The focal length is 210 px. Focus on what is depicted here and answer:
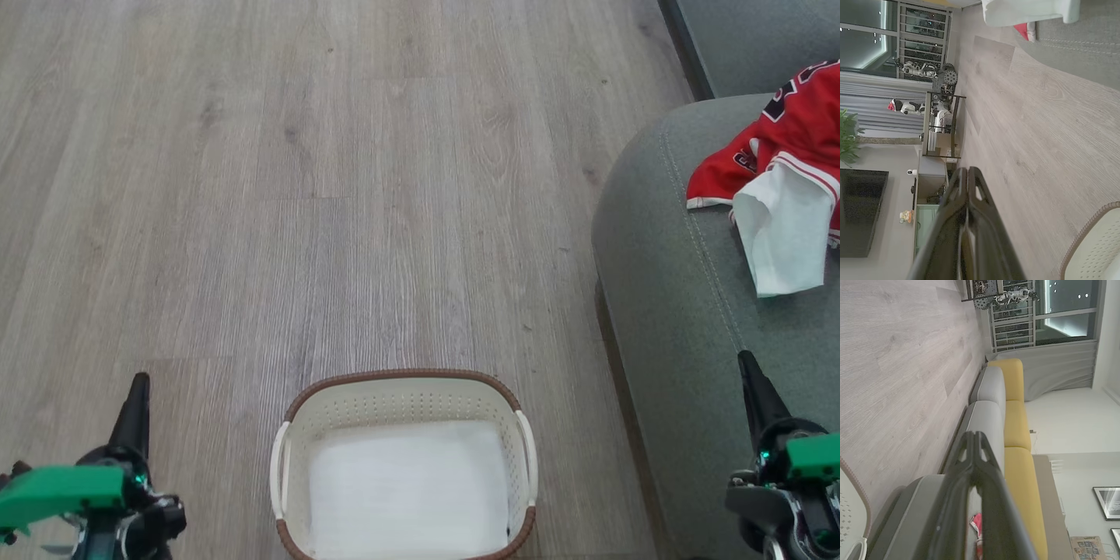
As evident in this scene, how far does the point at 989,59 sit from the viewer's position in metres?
1.695

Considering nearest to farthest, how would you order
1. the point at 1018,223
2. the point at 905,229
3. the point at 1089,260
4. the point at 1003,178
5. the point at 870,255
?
the point at 1089,260 → the point at 1018,223 → the point at 1003,178 → the point at 870,255 → the point at 905,229

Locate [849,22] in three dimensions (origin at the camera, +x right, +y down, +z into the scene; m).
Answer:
(-2.123, -1.915, 3.282)

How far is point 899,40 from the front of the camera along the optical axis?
138.68 inches

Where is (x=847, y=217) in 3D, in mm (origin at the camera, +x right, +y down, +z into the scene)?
(-1395, 820, 2146)

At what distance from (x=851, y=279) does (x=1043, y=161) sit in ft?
6.233

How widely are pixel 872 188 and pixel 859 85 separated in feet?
6.228

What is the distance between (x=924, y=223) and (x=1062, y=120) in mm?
1523

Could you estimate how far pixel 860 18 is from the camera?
3.280m

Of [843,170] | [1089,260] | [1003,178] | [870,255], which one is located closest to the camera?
[1089,260]

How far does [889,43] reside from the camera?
11.571 feet

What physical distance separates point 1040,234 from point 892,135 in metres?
3.276

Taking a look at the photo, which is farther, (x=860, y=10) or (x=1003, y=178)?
(x=860, y=10)

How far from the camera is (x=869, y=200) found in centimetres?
233.9

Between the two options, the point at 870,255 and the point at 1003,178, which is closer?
the point at 1003,178

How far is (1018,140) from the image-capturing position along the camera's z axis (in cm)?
110.6

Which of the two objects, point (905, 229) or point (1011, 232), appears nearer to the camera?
point (1011, 232)

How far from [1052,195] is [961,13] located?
10.732ft

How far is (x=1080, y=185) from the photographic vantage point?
0.682m

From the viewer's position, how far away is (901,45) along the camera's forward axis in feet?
11.681

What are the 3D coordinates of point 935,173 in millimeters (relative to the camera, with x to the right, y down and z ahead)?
(-507, 390, 2388)

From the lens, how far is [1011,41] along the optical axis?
50.15 inches

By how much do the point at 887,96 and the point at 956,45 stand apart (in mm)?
1438
